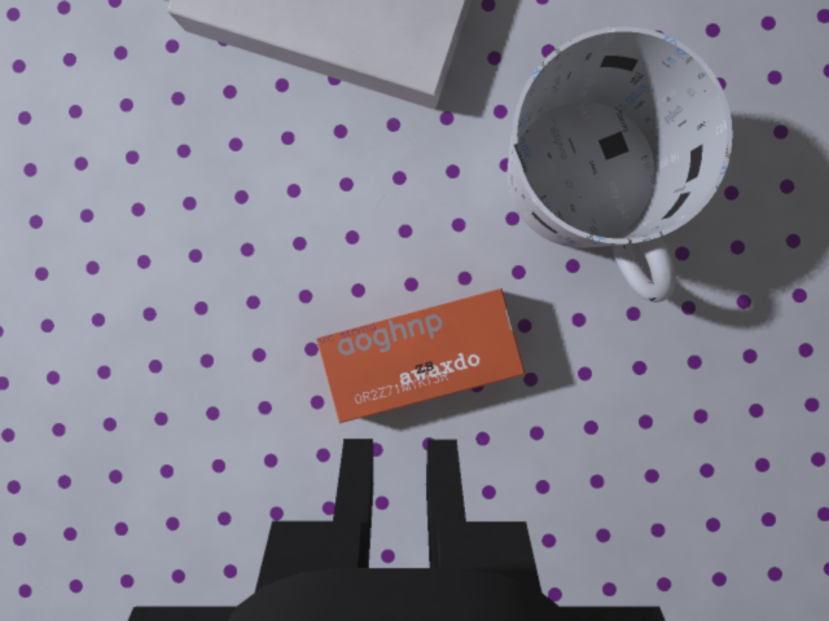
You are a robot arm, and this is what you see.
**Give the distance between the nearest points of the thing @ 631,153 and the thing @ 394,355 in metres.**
0.036

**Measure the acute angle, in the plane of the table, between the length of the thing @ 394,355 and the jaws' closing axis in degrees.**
16

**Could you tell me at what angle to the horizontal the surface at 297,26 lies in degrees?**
0

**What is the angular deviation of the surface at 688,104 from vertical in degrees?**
4

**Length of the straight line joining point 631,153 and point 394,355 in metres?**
0.170

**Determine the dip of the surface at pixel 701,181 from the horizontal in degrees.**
86

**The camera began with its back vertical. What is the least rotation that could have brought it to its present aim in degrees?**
88

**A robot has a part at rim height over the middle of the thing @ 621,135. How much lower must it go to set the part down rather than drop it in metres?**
0.076

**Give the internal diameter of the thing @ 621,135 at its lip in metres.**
0.089

